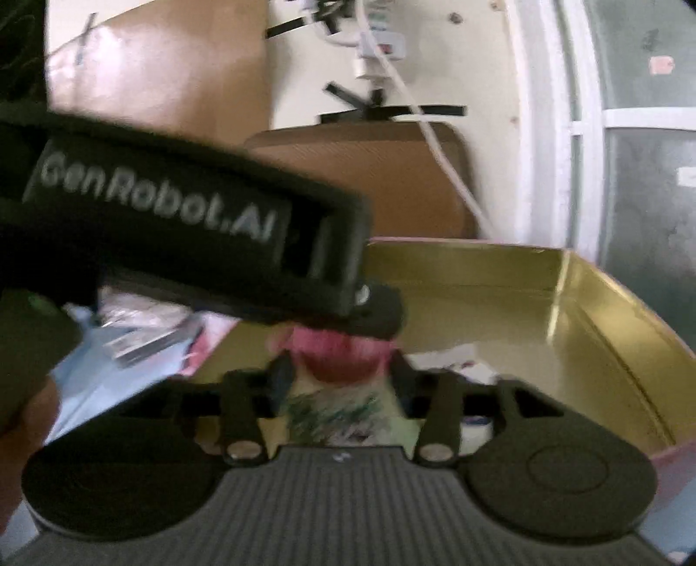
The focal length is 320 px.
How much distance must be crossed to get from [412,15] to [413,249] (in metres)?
0.389

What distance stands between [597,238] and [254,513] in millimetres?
451

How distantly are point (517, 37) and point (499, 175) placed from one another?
10.16 inches

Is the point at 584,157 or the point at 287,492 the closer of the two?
the point at 287,492

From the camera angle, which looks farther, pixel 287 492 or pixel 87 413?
pixel 87 413

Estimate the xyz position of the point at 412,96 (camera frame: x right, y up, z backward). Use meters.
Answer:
(0.108, 0.276, -0.430)

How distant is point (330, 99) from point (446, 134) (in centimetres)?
18.1

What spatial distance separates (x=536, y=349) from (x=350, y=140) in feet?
1.170

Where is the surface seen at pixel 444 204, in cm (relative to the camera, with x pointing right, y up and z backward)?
(15.6, 10.8, -45.9)

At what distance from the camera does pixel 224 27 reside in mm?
356

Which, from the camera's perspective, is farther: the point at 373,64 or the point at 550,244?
the point at 550,244

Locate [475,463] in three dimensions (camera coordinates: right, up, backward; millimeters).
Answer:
(26, -36, -50)

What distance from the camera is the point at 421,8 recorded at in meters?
0.375

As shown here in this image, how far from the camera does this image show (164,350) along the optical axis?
289mm

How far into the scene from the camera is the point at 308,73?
41.1cm

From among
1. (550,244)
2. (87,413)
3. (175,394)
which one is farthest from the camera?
(550,244)

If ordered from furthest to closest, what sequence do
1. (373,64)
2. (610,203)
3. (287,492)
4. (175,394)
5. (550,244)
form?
(550,244), (373,64), (610,203), (175,394), (287,492)

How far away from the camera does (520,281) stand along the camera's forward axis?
35.2 centimetres

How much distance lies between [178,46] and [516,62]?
554mm

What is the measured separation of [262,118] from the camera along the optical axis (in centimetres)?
42.7

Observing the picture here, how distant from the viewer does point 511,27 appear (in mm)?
367

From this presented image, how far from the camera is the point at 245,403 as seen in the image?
0.071 metres

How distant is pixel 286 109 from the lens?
0.431 meters
